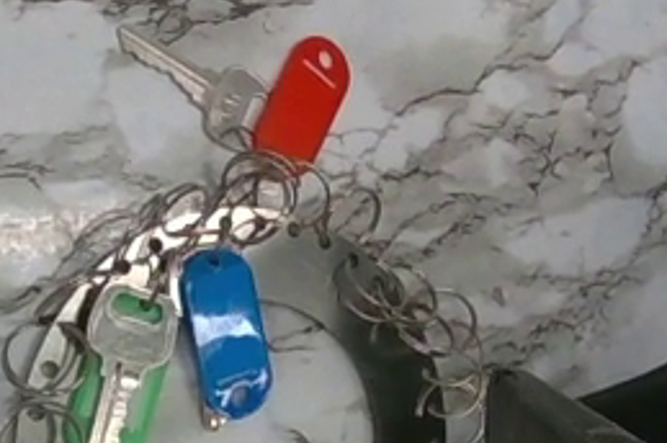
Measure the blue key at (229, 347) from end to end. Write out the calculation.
Physical size ≈ 4.7 cm
Endpoints: (211, 251), (243, 416)
Apparent size = √((243 − 211)² + (416 − 251)²) = 168 px
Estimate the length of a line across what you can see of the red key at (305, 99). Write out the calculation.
Physical size ≈ 2.2 cm
Endpoints: (273, 85), (337, 113)
Apparent size = √((337 − 273)² + (113 − 85)²) = 70 px
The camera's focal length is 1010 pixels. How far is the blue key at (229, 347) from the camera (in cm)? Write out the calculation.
Depth = focal length × physical size ÷ apparent size = 1010 × 4.7 ÷ 168 = 28.3 cm
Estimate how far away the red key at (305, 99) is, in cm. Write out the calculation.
Depth = focal length × physical size ÷ apparent size = 1010 × 2.2 ÷ 70 = 31.7 cm
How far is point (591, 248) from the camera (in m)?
0.368
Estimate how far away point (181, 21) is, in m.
0.291
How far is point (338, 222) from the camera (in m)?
0.314
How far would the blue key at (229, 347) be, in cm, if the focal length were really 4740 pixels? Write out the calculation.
Depth = focal length × physical size ÷ apparent size = 4740 × 4.7 ÷ 168 = 132.6 cm
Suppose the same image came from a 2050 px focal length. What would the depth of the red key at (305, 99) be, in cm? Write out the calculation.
Depth = focal length × physical size ÷ apparent size = 2050 × 2.2 ÷ 70 = 64.4 cm
